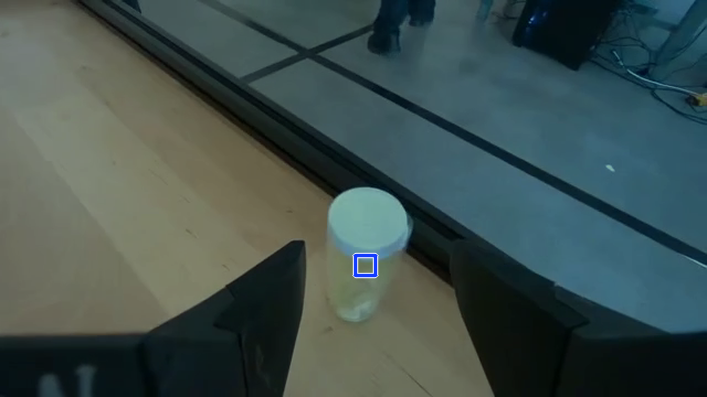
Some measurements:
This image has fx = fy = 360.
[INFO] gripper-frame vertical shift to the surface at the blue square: 0.008 meters down
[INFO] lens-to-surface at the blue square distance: 0.120 meters
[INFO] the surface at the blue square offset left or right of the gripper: 0.006 meters to the left
